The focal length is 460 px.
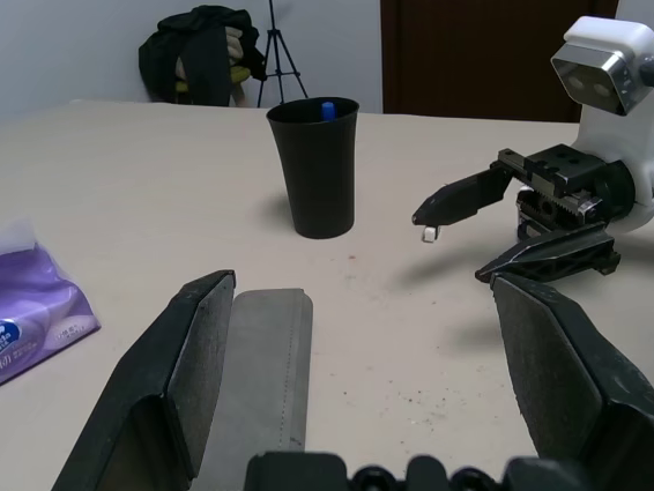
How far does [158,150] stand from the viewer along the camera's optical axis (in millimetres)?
688

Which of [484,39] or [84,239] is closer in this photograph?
[84,239]

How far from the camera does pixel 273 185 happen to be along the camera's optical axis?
1.769ft

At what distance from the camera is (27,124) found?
92.0cm

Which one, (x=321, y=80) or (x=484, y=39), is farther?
(x=321, y=80)

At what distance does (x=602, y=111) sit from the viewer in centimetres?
27.2

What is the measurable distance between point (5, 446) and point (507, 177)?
354 mm

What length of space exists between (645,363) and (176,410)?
0.294m

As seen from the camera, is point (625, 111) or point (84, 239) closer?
point (625, 111)

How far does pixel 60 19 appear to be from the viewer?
4.650ft

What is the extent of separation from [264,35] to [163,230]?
2.124m

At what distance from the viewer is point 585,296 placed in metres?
0.328

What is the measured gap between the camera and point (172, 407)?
7.8cm

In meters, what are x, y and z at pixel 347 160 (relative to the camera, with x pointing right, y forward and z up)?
(0.018, 0.394, 0.075)

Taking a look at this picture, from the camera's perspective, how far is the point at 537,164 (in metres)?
0.282

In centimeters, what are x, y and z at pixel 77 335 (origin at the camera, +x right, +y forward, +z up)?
(-18.2, 32.5, -6.6)

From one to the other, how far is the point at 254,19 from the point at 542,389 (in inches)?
97.27

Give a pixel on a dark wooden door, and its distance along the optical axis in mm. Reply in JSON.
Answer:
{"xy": [487, 25], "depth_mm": 1901}
